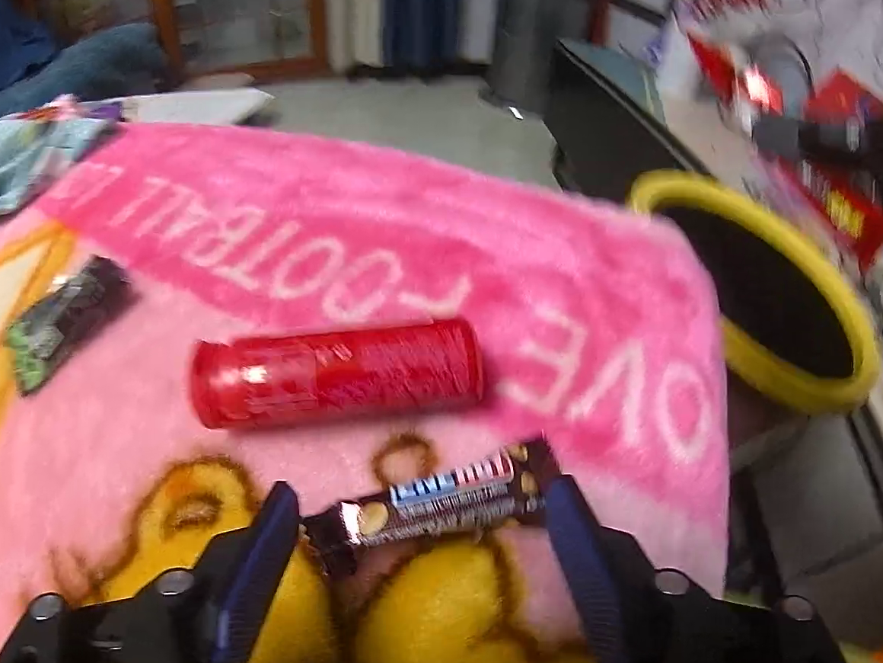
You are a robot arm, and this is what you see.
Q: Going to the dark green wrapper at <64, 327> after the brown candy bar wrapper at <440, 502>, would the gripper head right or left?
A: Left.
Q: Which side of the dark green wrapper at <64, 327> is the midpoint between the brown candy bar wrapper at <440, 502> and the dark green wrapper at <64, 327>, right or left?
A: Right.
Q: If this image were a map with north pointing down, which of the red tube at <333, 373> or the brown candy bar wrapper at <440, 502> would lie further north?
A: The brown candy bar wrapper.
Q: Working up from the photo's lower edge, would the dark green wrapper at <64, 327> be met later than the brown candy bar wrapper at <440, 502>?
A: Yes.
